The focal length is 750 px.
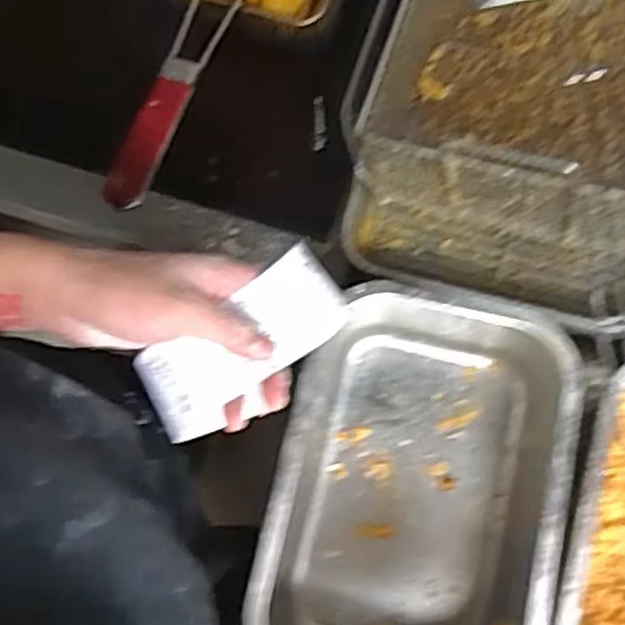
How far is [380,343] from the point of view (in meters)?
0.689

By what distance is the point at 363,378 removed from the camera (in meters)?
0.690

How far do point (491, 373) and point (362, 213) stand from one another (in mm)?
186

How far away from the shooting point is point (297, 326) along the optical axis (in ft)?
1.505

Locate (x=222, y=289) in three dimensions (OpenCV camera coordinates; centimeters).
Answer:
(-5.1, -1.4, 43.7)

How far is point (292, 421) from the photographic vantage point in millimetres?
590

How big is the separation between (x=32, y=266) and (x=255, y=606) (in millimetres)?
301

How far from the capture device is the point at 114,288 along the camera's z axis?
0.411m

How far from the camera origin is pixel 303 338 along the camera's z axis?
46.0 cm

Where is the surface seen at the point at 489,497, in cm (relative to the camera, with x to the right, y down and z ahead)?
(15.8, 16.3, 66.4)

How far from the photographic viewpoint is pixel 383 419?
0.689 metres

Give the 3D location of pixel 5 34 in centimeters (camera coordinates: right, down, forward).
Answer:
(-34.4, -31.4, 85.5)

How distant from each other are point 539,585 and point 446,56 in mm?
481

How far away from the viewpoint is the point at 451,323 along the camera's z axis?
0.626m

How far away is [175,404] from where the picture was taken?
46.9cm

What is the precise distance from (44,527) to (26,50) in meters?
0.658

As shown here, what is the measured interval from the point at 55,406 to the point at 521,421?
0.407 m

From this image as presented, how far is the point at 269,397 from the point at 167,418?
0.069m
